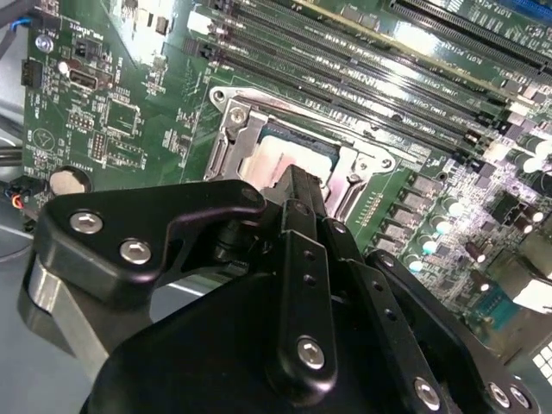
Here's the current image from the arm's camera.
extra camera distance the green motherboard near 113,121 compared to the spot at pixel 360,398	11.5 centimeters
extra camera distance the spot at pixel 415,221 compared to the spot at pixel 248,299	12.0 centimeters
the spot at pixel 170,84 range from camera	17.2 centimeters
depth to the spot at pixel 260,185	18.6 centimeters
camera-to-spot at pixel 57,86 distance	17.6 centimeters
depth at the spot at pixel 435,116	16.9 centimeters
the spot at pixel 435,116–the green motherboard near 113,121 distance	16.7 centimeters
